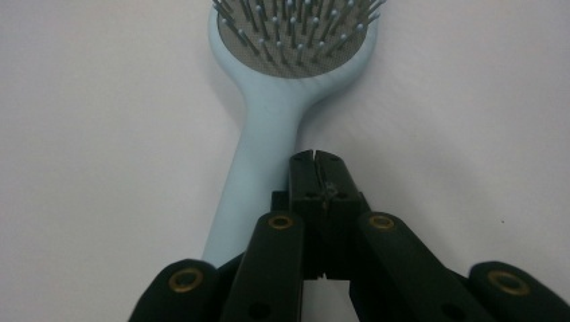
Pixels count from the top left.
Which is the more distant of the spot at pixel (278,183) and the spot at pixel (38,248)? The spot at pixel (38,248).
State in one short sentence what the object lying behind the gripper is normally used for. It is normally used for brushing and detangling hair.
How much distance separates the camera from the hairbrush at (269,134)? [m] 0.09 m.
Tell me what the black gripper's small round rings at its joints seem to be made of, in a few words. Brass-colored metal
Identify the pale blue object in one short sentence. It is a hairbrush.
